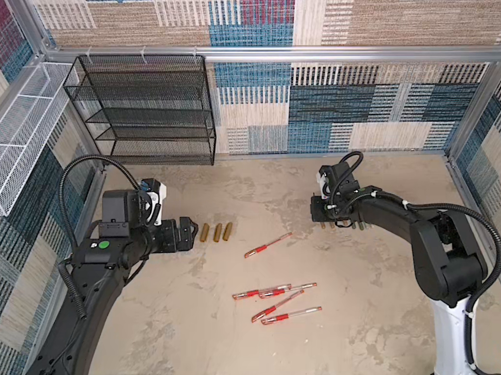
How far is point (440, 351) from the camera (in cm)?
65.0
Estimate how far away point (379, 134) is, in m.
1.214
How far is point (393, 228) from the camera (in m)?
0.679
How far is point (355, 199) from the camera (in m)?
0.761
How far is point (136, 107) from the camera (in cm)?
111.1
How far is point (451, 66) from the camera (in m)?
1.024
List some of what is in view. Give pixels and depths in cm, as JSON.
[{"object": "red gel pen bottom", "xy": [276, 317], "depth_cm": 88.8}, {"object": "red gel pen diagonal", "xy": [270, 310], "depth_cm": 90.2}, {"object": "red gel pen", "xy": [259, 294], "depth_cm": 92.1}, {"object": "red gel pen", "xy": [277, 290], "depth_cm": 93.5}, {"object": "black wire mesh shelf", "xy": [160, 107], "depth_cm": 111.4}]
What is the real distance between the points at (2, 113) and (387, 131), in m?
1.048
